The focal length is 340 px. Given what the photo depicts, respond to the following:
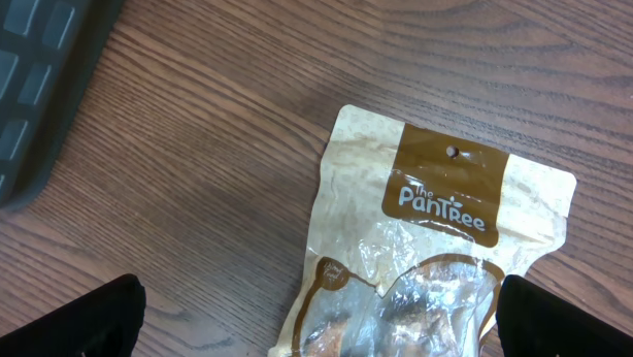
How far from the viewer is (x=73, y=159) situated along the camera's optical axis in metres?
0.248

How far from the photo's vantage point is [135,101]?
0.791 ft

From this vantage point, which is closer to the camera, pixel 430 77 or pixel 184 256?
pixel 430 77

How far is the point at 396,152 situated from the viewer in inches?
8.49

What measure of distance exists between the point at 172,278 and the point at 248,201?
0.266 feet

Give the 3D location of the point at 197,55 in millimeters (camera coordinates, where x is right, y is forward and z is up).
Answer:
(-84, 235, 87)

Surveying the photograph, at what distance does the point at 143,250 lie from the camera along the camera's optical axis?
0.804 feet

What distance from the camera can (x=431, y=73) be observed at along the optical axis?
0.220 metres

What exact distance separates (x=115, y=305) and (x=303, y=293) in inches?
6.18

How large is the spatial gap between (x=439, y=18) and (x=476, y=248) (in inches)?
5.85

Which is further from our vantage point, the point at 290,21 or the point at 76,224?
the point at 76,224

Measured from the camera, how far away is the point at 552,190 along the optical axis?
21.2 centimetres

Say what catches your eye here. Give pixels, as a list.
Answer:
- tan-and-brown clear-windowed snack pouch (437, 247)

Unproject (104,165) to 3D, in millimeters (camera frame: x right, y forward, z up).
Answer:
(-157, 246, 10)

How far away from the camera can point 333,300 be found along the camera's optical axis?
213mm

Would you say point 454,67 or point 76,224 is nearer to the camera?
point 454,67

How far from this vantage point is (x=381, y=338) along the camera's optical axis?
20.8 cm

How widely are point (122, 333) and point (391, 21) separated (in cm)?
22.3
